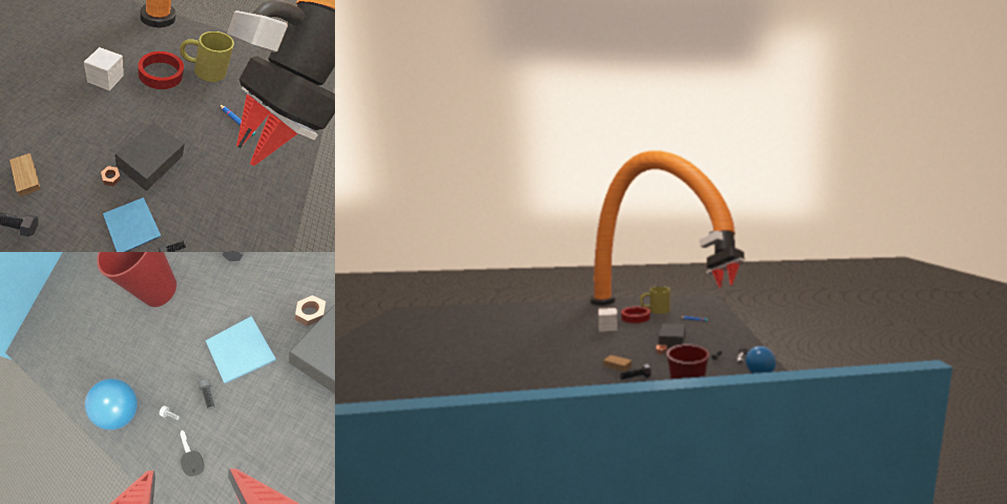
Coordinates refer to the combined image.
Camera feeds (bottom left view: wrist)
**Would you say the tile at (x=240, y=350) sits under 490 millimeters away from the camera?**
Yes

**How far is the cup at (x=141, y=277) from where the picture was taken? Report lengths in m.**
About 0.282 meters.

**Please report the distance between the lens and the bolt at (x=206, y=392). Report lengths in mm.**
Somewhere near 273 millimeters.

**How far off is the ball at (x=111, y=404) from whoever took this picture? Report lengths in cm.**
Estimated at 27.2 centimeters.

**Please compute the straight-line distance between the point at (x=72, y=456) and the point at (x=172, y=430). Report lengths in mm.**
The distance is about 1273 millimeters.

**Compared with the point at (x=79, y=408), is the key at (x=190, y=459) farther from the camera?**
No

